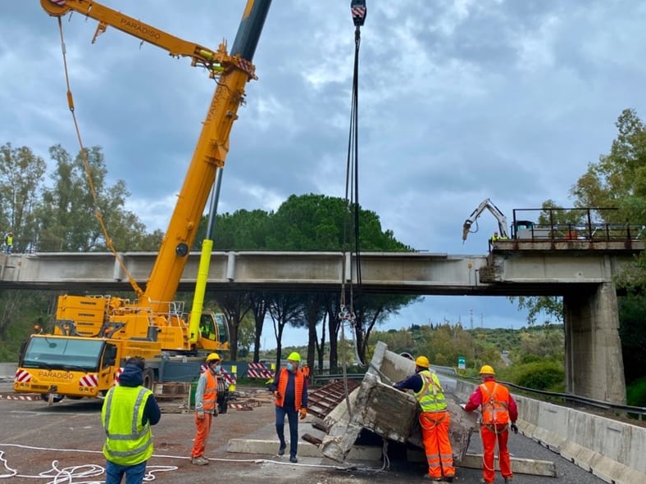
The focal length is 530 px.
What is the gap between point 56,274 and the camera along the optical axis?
91.6ft

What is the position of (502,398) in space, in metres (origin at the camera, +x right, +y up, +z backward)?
(2.55, -2.23, -7.56)

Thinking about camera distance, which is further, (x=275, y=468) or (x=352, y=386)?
(x=352, y=386)

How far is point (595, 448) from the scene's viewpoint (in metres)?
8.95

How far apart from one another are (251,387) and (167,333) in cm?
1264

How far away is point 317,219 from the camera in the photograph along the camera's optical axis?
34.8m

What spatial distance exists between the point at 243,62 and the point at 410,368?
1117 centimetres

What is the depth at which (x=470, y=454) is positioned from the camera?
29.1 ft

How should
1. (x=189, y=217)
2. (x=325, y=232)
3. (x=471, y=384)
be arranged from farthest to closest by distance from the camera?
1. (x=325, y=232)
2. (x=471, y=384)
3. (x=189, y=217)

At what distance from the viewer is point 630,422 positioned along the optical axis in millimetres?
14482

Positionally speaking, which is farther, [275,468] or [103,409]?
[275,468]

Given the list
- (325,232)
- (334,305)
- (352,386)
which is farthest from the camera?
(334,305)

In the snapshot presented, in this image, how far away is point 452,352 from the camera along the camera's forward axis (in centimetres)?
6552

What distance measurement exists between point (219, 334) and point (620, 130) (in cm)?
1858

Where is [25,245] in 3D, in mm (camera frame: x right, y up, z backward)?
(-24879, -277, -44242)

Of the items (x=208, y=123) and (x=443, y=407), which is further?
(x=208, y=123)

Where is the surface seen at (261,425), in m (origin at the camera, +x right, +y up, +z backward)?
(-1.52, -4.56, -13.15)

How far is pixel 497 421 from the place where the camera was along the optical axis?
24.4 ft

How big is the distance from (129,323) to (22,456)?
8.76 metres

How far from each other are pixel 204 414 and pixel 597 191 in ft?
88.2

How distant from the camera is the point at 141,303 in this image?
17350 millimetres

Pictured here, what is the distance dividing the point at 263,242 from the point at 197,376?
19.7 m

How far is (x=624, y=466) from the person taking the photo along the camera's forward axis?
7.74 m
